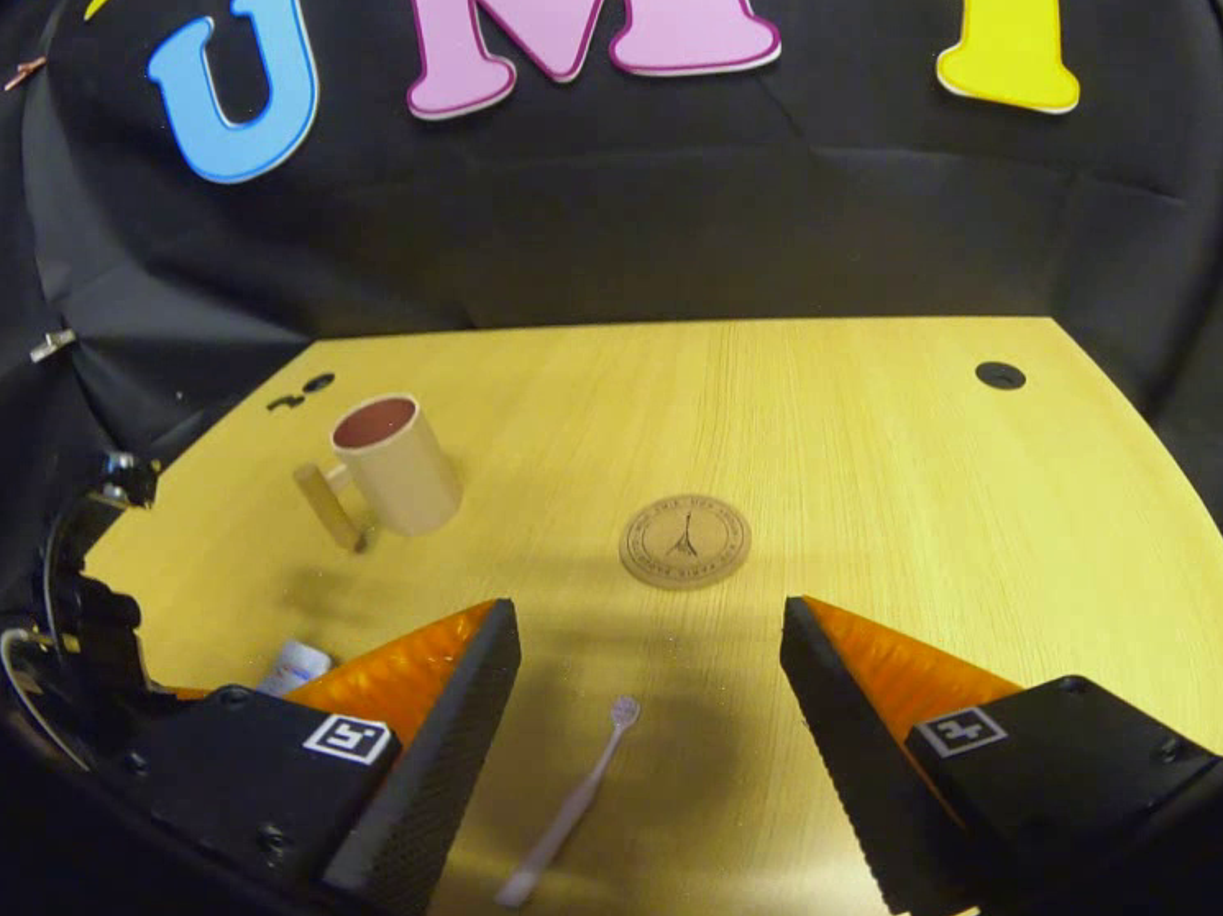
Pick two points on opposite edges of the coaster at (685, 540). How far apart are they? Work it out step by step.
Physical span ≈ 8.7 cm
Edge pixels: (619, 542), (749, 542)
Apparent span = 749 − 619 = 130 px
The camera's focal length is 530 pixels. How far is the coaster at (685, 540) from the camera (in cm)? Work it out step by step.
Distance = focal length × physical span / apparent span = 530 × 8.7 / 130 = 35.5 cm
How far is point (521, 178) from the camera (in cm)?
50.9
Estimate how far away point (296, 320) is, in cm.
71.4
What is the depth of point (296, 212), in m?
0.562
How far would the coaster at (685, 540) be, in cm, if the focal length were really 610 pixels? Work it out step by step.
Distance = focal length × physical span / apparent span = 610 × 8.7 / 130 = 40.8 cm
